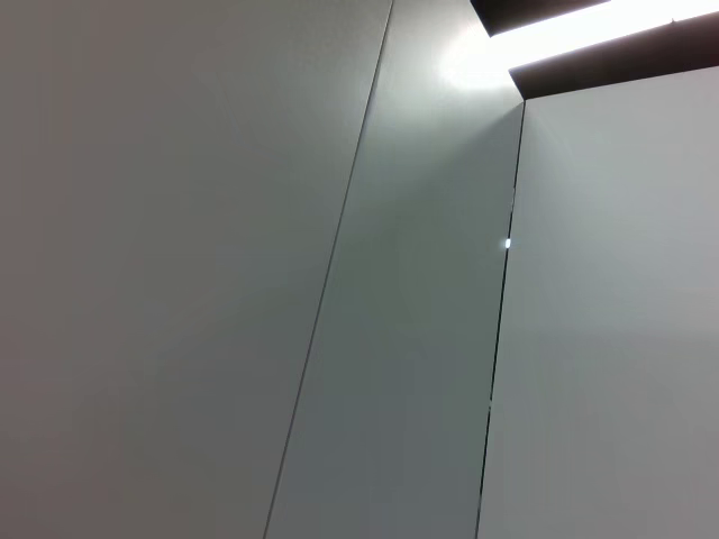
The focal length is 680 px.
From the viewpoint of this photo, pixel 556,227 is 108.3 cm away.
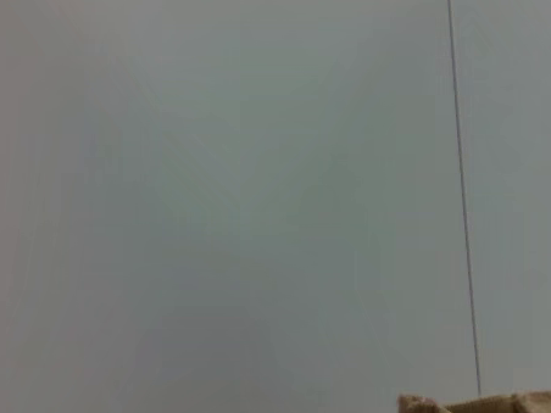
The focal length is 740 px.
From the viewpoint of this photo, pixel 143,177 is 46.3 cm away.
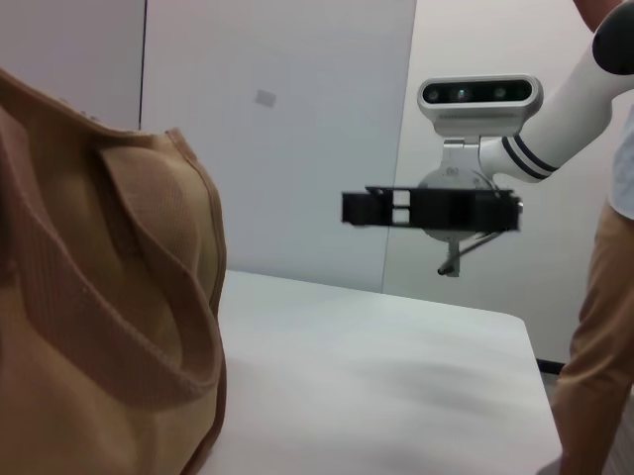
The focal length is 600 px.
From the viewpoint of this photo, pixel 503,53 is 233.1 cm away.
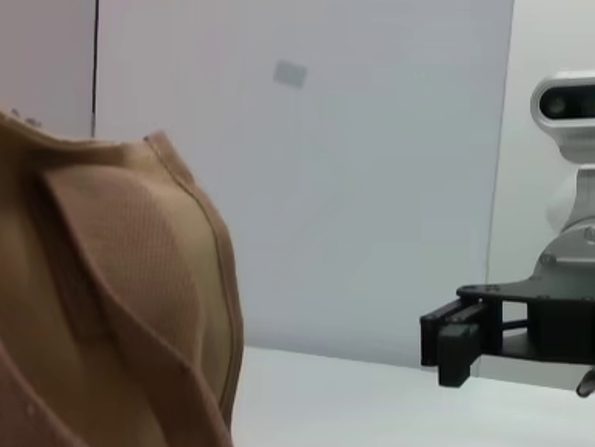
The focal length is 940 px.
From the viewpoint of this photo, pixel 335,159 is 90.4 cm away.
